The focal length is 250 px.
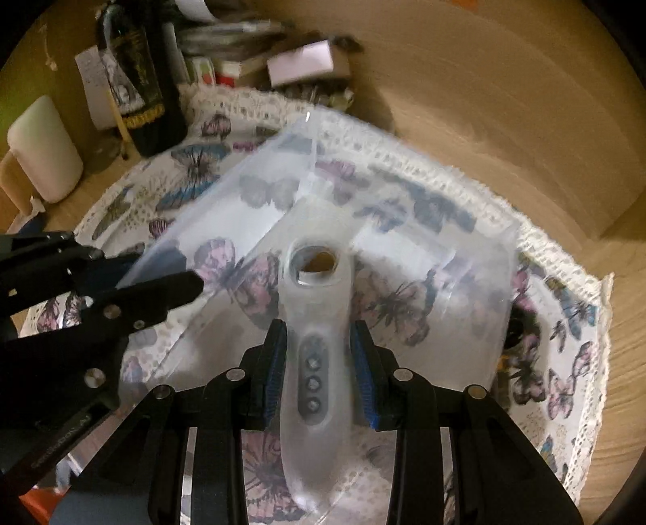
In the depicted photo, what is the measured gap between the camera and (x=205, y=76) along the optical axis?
7.61 inches

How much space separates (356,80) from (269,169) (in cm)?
17.0

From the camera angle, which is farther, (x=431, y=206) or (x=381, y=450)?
(x=431, y=206)

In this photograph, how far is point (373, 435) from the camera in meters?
0.129

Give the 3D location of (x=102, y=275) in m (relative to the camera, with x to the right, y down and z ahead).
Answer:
(-0.094, 0.003, 0.080)

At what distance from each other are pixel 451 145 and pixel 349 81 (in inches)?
5.93

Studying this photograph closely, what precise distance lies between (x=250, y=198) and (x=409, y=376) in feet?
0.588

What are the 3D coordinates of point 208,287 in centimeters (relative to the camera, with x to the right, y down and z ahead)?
(-7.5, 1.4, 16.3)

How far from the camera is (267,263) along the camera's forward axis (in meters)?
0.177

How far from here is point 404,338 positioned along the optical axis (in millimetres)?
161

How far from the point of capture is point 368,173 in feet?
0.733

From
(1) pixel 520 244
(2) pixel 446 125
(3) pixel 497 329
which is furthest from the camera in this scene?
(2) pixel 446 125

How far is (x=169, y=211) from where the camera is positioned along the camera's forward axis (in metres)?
0.189

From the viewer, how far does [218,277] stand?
0.167 m

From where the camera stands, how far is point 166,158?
0.707ft

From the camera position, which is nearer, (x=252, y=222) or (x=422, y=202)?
(x=252, y=222)

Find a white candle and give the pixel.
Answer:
[44,149]

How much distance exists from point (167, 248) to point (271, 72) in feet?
0.735
